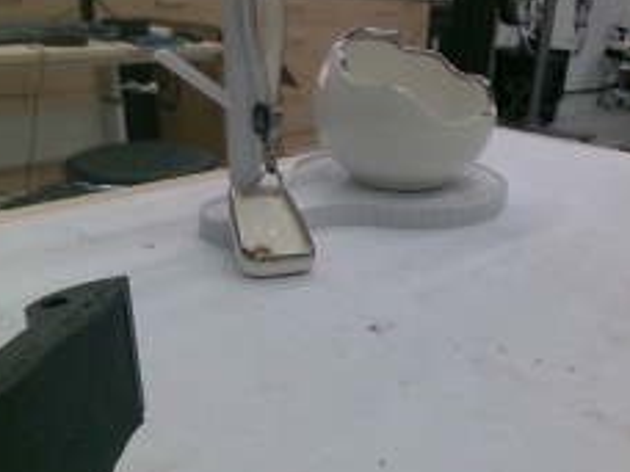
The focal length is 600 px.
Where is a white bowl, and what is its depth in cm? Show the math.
Location: (402, 111)
Opposite edges: (319, 78), (477, 157)
Span in the image = √((477 − 319)² + (157 − 78)²) = 177 px
Physical span ≈ 12.3 cm
Depth = focal length × physical span ÷ span in the image = 600 × 12.3 ÷ 177 = 41.7 cm
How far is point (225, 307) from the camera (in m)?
0.290
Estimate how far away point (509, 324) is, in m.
0.291
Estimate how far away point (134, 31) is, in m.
1.518
